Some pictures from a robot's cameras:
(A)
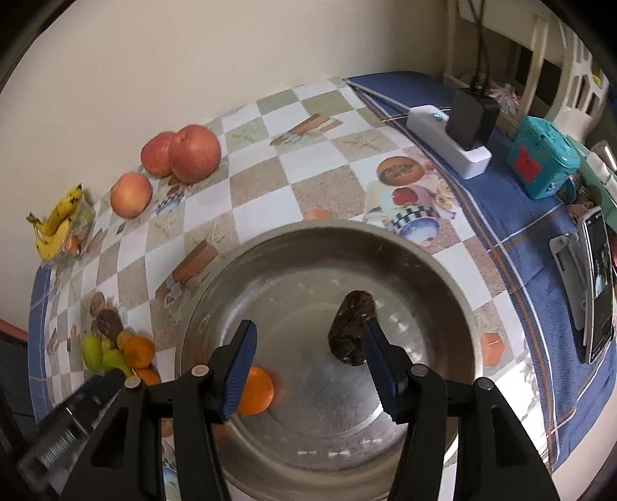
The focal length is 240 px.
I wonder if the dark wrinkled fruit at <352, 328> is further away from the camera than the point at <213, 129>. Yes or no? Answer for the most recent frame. no
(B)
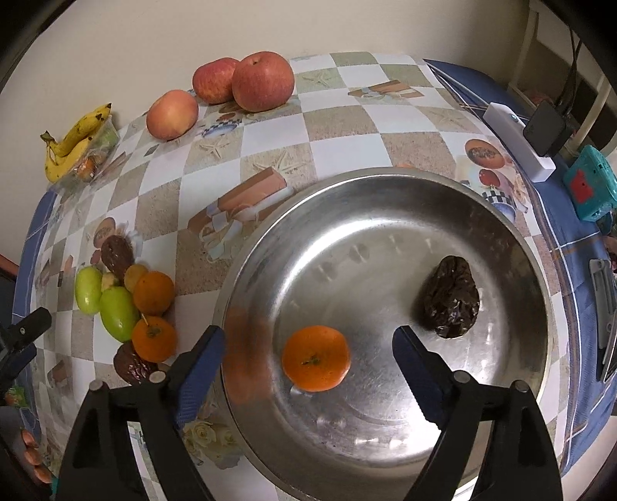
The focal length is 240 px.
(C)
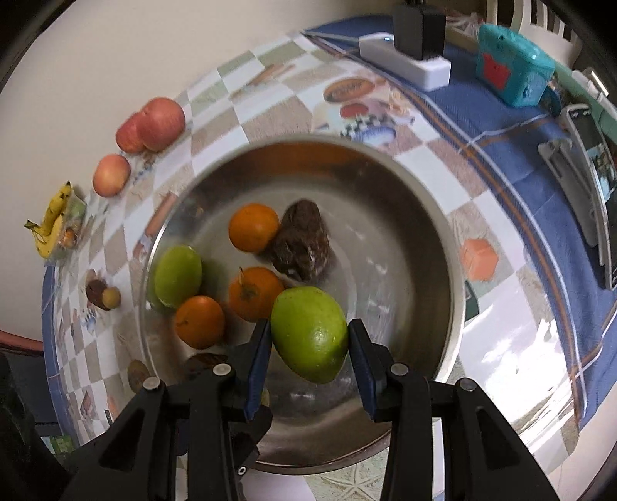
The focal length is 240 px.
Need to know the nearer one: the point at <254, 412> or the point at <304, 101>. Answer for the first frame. the point at <254, 412>
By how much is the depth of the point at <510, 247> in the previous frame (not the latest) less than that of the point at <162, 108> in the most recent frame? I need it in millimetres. 90 mm
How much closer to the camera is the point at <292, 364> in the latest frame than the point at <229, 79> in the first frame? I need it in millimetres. 185 mm
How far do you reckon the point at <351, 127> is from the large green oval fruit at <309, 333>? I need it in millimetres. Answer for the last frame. 171 mm
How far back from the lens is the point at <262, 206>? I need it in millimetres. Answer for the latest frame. 157 mm
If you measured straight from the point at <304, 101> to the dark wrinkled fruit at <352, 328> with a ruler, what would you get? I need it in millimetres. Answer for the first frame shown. 339 mm
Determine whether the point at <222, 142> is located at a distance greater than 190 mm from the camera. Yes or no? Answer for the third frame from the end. yes
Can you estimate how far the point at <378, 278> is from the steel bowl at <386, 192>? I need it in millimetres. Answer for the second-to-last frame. 60 mm
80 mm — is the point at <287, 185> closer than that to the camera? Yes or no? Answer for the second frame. no
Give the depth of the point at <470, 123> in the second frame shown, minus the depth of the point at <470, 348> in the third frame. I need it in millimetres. 69 mm
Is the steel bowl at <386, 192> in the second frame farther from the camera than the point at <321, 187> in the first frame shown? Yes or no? no
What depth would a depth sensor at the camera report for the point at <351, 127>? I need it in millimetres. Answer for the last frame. 176 mm
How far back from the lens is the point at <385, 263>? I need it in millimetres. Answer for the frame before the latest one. 160 mm
